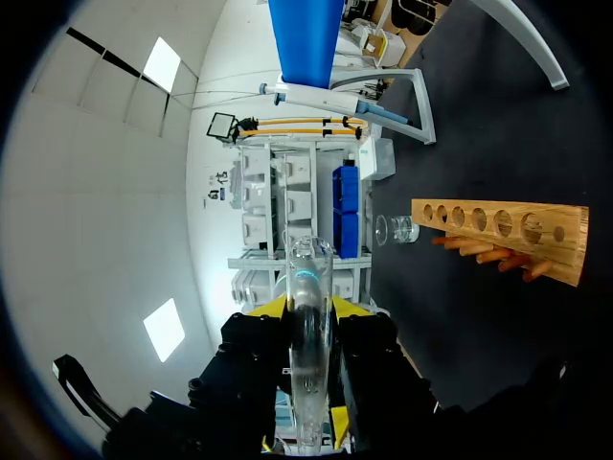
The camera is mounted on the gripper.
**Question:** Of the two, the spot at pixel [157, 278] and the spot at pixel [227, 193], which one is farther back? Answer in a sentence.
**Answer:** The spot at pixel [227, 193] is more distant.

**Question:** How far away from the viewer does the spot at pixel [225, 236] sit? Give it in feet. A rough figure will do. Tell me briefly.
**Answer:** 8 ft from the camera.

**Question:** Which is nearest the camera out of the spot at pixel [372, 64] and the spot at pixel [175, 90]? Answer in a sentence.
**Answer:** That's the spot at pixel [175, 90].

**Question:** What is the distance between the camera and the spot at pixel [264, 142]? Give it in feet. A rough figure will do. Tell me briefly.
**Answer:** Looks like 6 ft.

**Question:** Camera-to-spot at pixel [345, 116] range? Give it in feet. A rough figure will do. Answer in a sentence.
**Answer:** The camera is 6 ft from the spot at pixel [345, 116].

